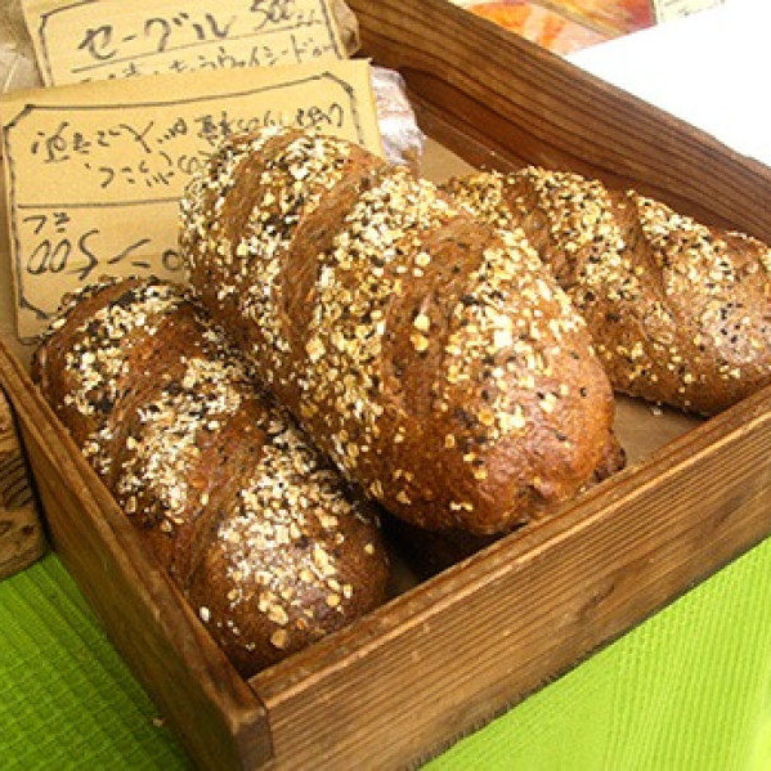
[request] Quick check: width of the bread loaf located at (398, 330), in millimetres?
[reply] 105mm
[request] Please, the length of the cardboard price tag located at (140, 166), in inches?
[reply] 7.6in
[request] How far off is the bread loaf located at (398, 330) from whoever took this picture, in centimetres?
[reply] 58.7cm
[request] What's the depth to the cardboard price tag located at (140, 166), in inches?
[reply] 29.9in
